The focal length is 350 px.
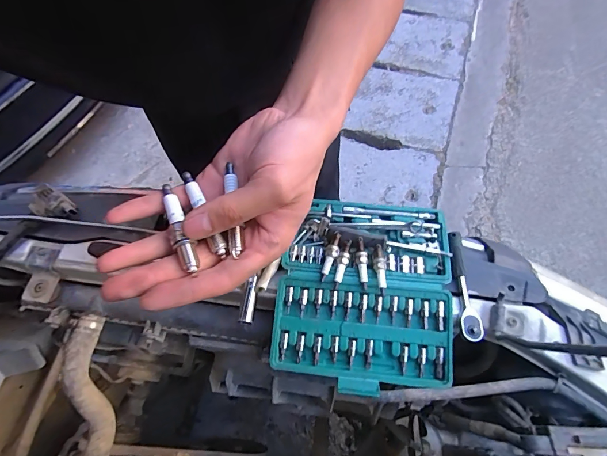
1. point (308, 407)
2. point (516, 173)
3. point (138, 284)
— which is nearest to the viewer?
point (138, 284)

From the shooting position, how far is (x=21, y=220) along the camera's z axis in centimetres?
55.1

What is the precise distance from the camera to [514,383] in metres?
0.440

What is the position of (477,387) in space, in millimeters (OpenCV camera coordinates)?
(220, 201, 436)

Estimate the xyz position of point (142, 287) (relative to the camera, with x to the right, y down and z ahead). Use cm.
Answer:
(-9.7, 3.6, 21.3)

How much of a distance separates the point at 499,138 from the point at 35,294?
196.1cm

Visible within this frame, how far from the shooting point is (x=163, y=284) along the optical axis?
21.5 centimetres

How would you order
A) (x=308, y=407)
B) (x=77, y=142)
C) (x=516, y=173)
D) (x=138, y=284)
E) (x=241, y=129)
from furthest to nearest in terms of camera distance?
(x=77, y=142) → (x=516, y=173) → (x=308, y=407) → (x=241, y=129) → (x=138, y=284)

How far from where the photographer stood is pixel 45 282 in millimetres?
558

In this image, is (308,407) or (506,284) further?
(308,407)

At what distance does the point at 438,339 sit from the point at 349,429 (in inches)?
39.24

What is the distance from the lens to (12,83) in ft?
5.163

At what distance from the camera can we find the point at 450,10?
2.221 meters

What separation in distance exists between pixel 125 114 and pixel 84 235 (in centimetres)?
195.8

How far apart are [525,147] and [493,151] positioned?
0.484 ft

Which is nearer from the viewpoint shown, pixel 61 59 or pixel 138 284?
pixel 138 284

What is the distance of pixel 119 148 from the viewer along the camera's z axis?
2.085 meters

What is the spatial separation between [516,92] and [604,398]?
6.265 feet

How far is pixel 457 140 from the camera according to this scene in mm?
1762

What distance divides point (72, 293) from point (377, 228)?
48.8 centimetres

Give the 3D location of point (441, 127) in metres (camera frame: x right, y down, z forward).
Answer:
(0.720, -0.523, 1.818)

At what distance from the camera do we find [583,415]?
43.5cm

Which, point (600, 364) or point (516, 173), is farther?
point (516, 173)
